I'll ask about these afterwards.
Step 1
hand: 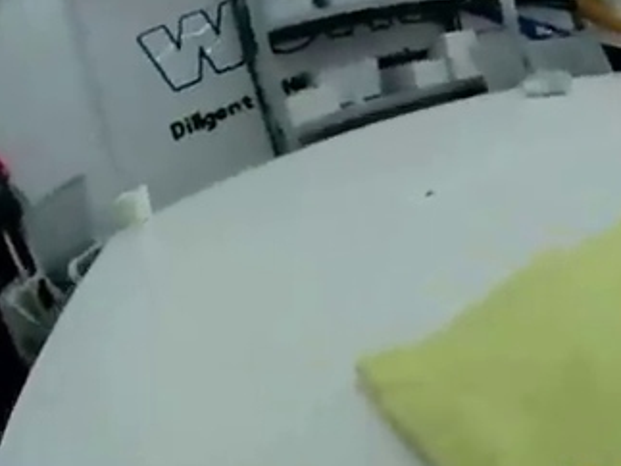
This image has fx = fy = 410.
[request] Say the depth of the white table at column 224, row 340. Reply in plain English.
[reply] The estimated depth of the white table at column 224, row 340 from the camera is 28.8 cm.
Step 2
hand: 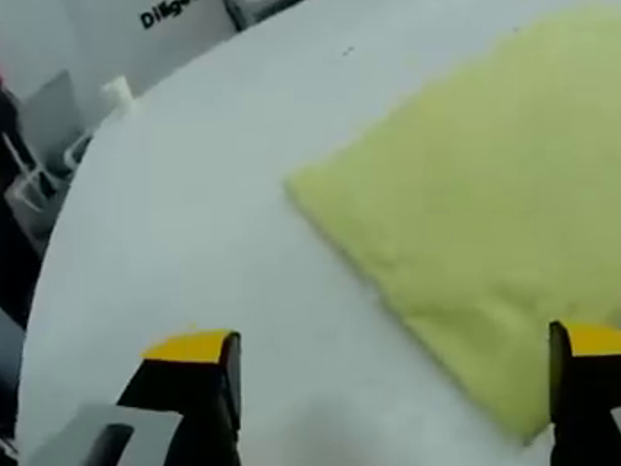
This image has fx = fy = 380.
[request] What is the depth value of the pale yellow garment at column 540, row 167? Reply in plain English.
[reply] Measured from the camera, the pale yellow garment at column 540, row 167 is 17.6 cm away.
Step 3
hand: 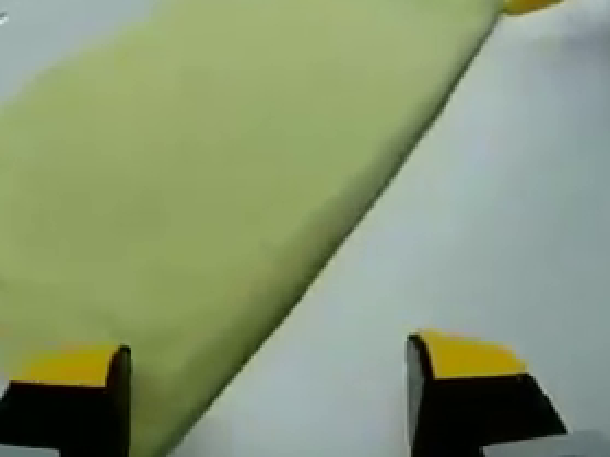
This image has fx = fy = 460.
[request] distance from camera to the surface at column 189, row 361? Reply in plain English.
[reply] The scene depth at the surface at column 189, row 361 is 14.2 cm.
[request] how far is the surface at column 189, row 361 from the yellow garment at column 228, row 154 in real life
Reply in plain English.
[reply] The vector from the yellow garment at column 228, row 154 to the surface at column 189, row 361 has a length of 9.5 cm.
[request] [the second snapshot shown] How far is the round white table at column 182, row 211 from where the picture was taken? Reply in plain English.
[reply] The distance from the camera to the round white table at column 182, row 211 is 32.0 cm.
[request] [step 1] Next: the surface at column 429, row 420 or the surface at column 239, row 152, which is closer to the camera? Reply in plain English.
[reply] Comparing the surface at column 429, row 420 and the surface at column 239, row 152, the smaller distance from the camera belongs to the surface at column 429, row 420.
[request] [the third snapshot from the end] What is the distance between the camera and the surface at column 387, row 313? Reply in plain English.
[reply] From where the picture was taken, the surface at column 387, row 313 is about 24.6 cm away.
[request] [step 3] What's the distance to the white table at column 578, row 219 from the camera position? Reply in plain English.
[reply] The white table at column 578, row 219 appears at a camera distance of 16.4 cm.
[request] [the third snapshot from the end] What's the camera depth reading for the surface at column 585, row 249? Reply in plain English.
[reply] The distance from the camera to the surface at column 585, row 249 is 22.4 cm.
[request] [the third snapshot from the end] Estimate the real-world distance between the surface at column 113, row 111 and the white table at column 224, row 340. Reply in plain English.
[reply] The distance of the surface at column 113, row 111 from the white table at column 224, row 340 is about 243.1 cm.
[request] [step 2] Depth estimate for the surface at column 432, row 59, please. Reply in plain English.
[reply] The surface at column 432, row 59 is at a depth of 32.2 cm.
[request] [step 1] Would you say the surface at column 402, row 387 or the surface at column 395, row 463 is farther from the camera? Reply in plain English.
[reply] Of the surface at column 402, row 387 and the surface at column 395, row 463, the camera is farther from the surface at column 402, row 387.
